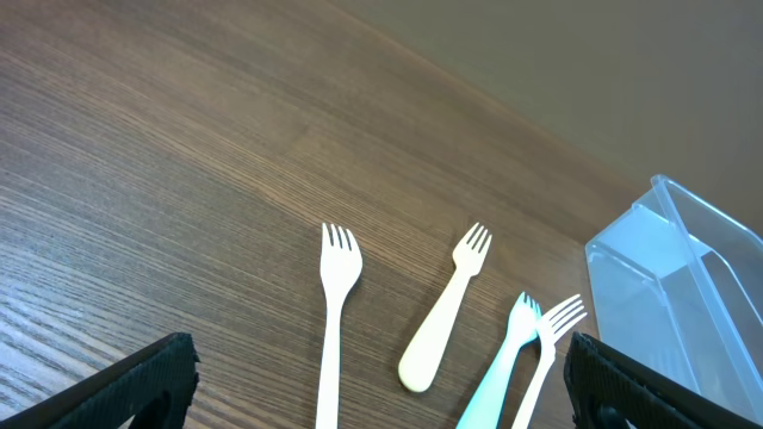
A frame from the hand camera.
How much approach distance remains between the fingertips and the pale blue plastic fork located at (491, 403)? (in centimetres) 9.1 cm
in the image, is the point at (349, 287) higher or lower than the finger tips higher
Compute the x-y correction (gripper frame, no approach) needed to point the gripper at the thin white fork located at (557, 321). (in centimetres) right 13.6 cm / down 13.2 cm
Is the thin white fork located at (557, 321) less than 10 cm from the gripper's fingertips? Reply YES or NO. NO
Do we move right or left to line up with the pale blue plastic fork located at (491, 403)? right
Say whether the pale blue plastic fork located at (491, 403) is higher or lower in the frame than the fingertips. lower
